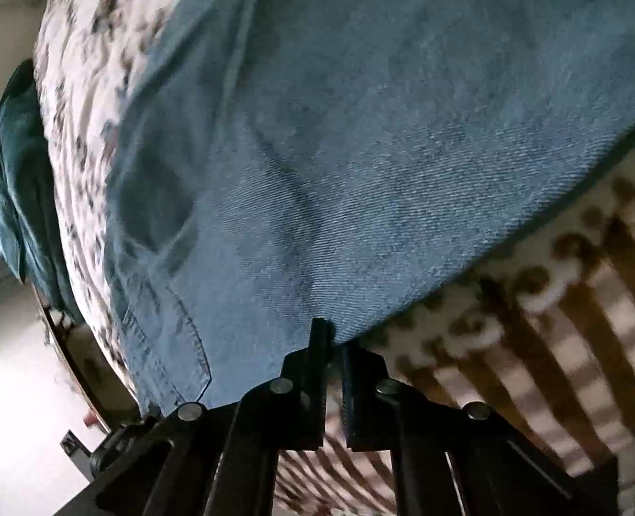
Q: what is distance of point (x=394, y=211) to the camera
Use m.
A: 0.095 m
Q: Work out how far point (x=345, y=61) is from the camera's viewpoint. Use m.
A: 0.092 m
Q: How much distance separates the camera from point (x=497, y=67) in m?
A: 0.063 m
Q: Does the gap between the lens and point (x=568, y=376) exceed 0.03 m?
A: yes
